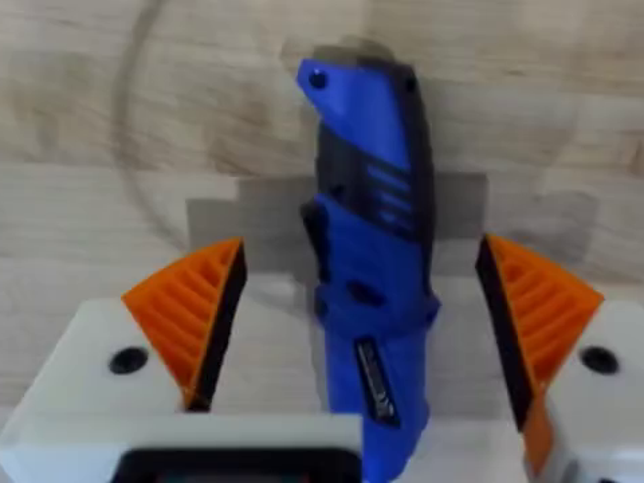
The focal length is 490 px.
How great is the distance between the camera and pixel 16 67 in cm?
20.5

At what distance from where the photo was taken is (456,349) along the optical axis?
26.1 centimetres

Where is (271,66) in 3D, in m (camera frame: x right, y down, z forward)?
(-0.021, -0.073, 0.204)

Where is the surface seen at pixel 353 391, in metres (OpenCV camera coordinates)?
(0.014, 0.067, 0.221)

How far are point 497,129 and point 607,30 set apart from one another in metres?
0.059

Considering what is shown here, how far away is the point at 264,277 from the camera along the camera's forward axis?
0.798ft

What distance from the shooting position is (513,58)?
0.201 meters

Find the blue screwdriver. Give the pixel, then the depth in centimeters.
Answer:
(366,228), 19.1 centimeters

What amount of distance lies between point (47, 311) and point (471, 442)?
24.2 cm

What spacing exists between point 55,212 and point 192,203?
0.062 meters

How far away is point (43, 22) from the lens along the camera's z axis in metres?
0.198

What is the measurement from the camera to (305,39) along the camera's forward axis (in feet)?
0.654

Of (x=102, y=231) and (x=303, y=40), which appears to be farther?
(x=102, y=231)

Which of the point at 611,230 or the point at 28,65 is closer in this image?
the point at 28,65

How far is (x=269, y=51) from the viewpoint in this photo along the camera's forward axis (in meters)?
0.201

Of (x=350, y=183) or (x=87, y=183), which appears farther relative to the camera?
(x=87, y=183)

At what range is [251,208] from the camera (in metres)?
0.229

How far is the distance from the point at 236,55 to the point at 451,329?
16.9 centimetres
